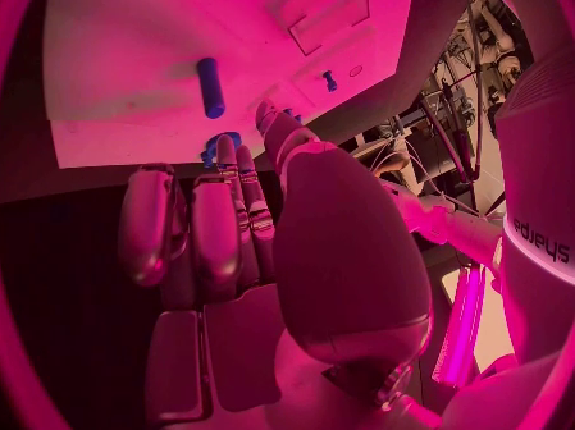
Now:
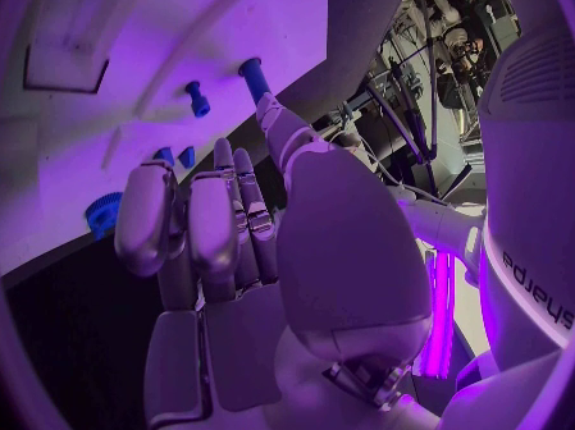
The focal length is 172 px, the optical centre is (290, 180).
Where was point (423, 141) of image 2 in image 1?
[468, 161]
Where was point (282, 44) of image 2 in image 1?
[373, 60]
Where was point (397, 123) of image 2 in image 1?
[446, 142]
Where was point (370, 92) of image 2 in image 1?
[424, 110]
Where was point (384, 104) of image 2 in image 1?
[436, 122]
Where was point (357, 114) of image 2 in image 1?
[408, 131]
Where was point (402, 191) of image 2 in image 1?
[443, 200]
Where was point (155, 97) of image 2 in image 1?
[304, 72]
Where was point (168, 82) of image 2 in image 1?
[316, 66]
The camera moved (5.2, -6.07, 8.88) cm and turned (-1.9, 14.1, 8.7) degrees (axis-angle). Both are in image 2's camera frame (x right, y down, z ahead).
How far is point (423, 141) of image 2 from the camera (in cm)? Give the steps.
Match in image 1: (468, 161)
Lens distortion: too large to triangulate
Estimated depth ≈ 56.4 cm
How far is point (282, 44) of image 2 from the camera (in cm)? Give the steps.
Match in image 1: (373, 60)
Lens distortion: too large to triangulate
Estimated depth ≈ 14.2 cm
